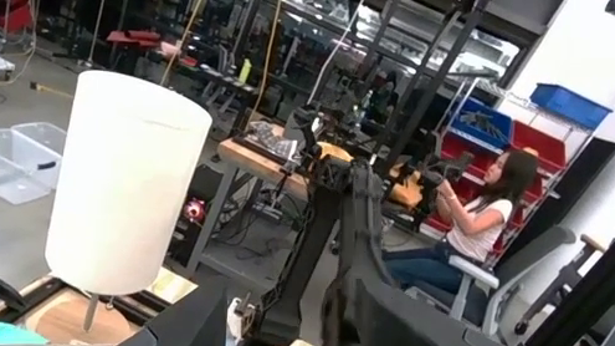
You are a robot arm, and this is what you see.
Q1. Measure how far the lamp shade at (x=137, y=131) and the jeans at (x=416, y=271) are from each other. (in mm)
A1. Approximately 2278 mm.

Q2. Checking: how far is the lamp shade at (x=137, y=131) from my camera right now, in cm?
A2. About 43.6 cm from the camera.

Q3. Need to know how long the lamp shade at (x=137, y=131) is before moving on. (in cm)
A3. 27.7 cm end to end.

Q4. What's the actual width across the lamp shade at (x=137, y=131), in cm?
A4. 15.1 cm

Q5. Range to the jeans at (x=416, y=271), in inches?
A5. Roughly 94.5 in.

